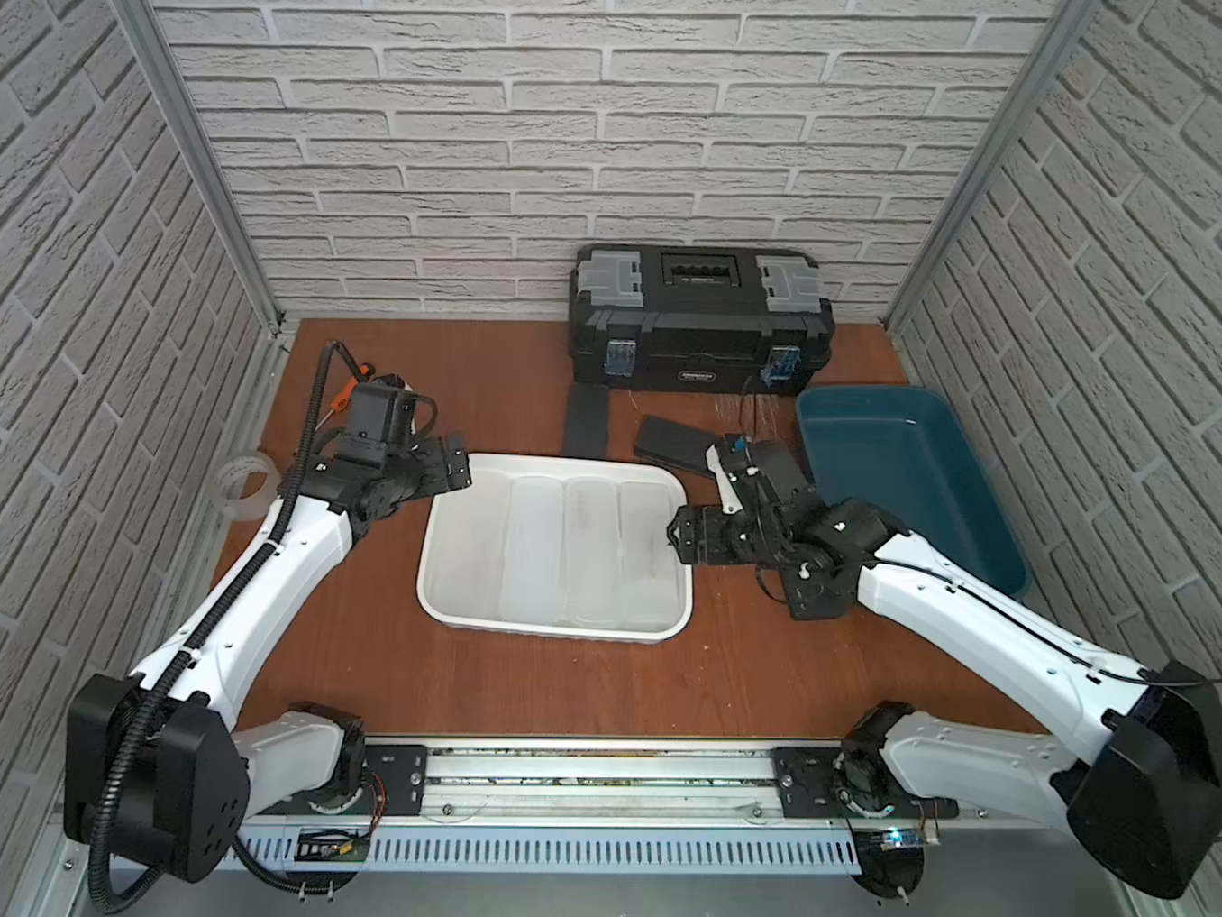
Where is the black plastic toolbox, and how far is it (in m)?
(644, 316), 0.998 m
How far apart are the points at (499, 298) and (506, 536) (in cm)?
50.4
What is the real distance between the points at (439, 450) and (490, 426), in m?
0.338
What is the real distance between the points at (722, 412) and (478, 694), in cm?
58.3
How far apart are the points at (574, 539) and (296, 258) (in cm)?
71.1
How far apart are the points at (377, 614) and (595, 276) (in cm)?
60.2
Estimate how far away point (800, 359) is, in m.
1.019
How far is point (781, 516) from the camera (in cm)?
61.5
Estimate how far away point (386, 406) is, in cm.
62.7
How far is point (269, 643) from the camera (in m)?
0.480
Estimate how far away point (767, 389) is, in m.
1.036
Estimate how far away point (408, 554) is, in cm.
94.0
